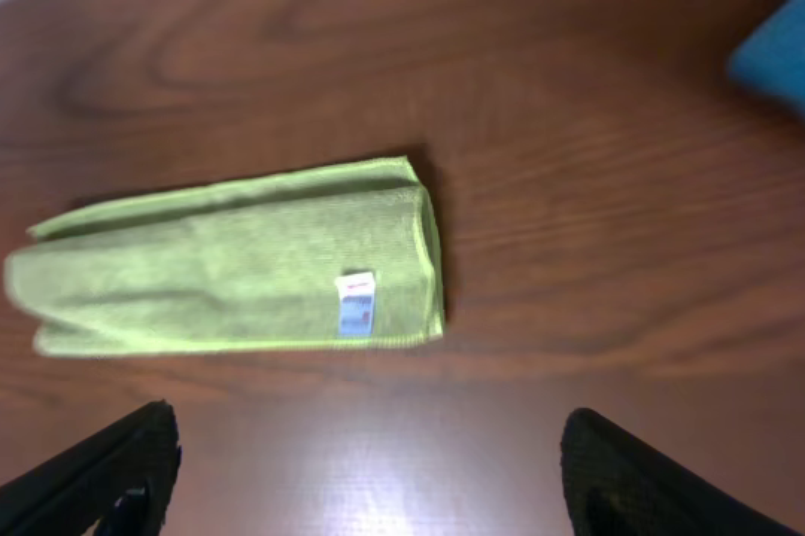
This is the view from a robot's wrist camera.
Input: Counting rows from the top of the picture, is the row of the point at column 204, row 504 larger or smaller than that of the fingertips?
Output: Larger
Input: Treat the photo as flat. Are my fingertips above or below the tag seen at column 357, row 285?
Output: Below
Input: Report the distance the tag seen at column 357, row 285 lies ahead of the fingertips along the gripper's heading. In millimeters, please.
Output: 174 millimeters
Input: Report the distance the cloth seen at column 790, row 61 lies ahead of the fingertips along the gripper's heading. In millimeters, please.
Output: 168 millimeters
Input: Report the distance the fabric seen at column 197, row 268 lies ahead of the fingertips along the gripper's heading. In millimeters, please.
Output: 210 millimeters
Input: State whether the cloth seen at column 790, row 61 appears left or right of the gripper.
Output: Right
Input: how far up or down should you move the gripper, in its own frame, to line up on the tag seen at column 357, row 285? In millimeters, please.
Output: Down by 53 millimeters
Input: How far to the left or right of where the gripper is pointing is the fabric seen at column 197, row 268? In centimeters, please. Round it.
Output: Left by 11 centimeters
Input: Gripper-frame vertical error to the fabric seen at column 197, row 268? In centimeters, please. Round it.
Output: Down by 6 centimeters
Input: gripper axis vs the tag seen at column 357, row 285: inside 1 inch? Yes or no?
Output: No
